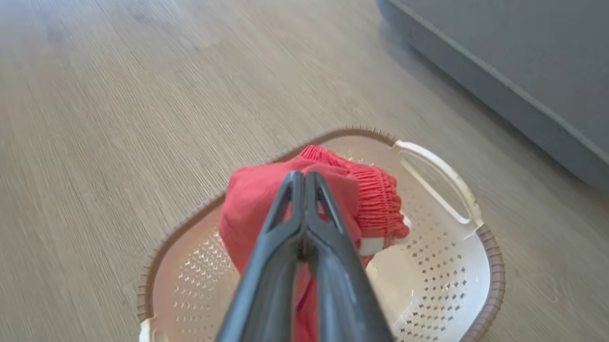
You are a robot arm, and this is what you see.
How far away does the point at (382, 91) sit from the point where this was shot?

558 millimetres.

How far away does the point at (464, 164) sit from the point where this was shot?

496 millimetres.

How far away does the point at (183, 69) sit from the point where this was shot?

578 millimetres.

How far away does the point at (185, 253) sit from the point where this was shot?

313 millimetres.

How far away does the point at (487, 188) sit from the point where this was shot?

480 millimetres.

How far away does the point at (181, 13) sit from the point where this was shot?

640 millimetres.

